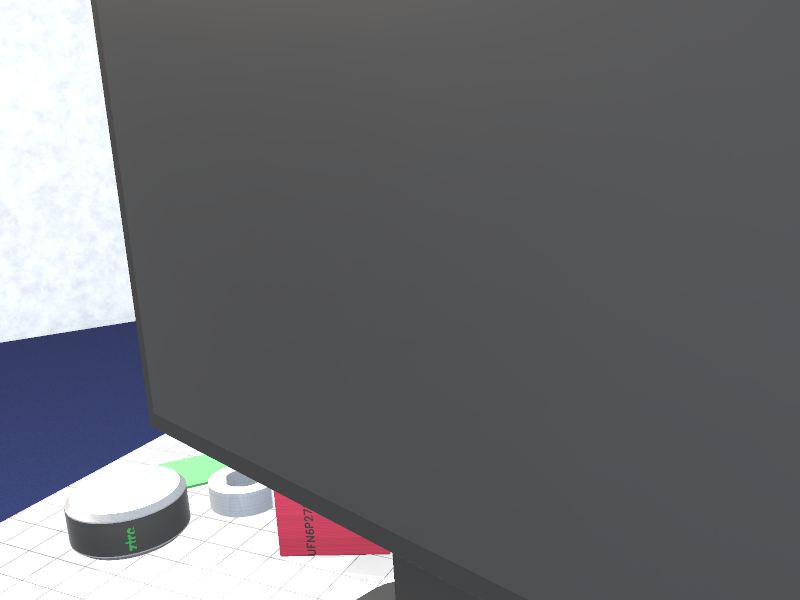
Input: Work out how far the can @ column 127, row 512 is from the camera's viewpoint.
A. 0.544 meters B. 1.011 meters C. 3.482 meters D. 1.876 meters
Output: A.
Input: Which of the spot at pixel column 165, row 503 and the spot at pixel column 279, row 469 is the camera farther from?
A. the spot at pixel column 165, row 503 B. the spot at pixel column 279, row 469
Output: A.
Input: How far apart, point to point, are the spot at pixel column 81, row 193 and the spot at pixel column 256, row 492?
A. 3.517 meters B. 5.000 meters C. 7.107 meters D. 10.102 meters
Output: A.
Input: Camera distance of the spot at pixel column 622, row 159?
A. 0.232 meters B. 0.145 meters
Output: A.
